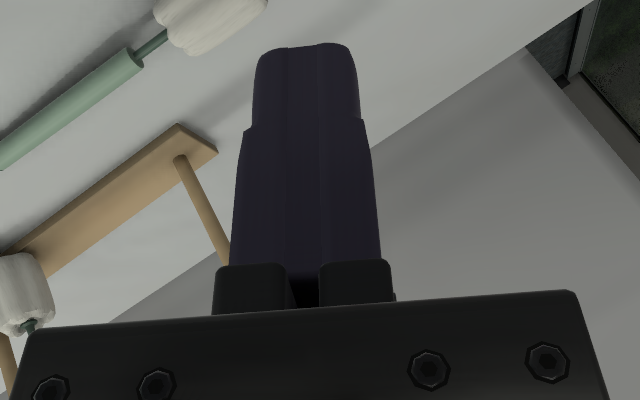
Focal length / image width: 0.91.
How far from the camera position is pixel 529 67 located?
1008mm

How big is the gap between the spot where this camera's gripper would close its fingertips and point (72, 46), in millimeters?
322

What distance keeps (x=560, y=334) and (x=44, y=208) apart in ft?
1.77

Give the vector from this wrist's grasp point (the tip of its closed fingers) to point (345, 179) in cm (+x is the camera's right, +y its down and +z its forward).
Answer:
(0.7, 2.4, -3.1)

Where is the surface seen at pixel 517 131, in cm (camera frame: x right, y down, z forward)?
(33.3, -11.5, 98.7)

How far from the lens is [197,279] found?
1.09m

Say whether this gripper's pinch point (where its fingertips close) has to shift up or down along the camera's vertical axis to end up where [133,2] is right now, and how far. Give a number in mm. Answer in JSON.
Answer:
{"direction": "up", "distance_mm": 104}

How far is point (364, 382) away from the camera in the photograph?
6.6 centimetres

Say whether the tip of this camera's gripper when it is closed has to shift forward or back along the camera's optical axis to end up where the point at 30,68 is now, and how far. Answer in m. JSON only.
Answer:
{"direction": "forward", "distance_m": 0.264}

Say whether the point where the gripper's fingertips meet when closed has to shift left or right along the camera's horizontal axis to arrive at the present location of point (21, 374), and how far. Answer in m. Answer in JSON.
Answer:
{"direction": "left", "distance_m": 0.034}

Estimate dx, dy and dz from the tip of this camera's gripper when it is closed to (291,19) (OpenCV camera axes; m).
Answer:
(-0.021, -0.122, 0.355)

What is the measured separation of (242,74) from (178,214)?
0.725 feet

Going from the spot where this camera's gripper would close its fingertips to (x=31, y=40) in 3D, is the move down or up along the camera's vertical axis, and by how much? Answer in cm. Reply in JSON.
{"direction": "up", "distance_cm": 7.5}

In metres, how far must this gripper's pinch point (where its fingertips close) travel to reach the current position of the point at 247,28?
0.36

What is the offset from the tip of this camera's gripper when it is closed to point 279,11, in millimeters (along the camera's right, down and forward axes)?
(-30, -123, 339)

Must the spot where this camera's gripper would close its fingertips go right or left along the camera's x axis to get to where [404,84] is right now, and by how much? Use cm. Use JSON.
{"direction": "right", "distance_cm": 10.0}

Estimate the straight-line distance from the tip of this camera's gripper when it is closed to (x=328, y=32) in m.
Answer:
0.41

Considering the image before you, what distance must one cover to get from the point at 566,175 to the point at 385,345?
96.3 centimetres

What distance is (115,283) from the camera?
0.74 metres

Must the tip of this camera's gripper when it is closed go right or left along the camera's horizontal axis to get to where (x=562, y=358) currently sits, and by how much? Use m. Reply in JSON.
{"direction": "right", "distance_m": 0.029}
